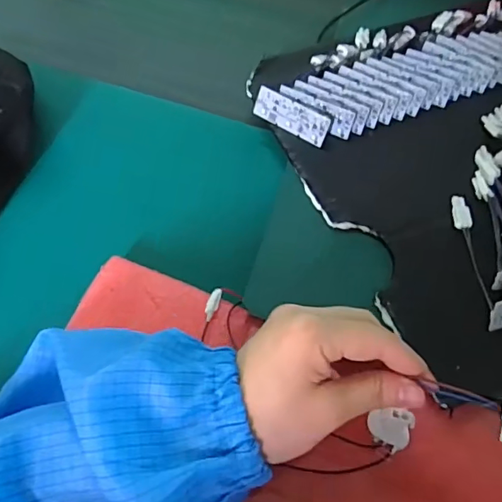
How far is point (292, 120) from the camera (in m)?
0.401
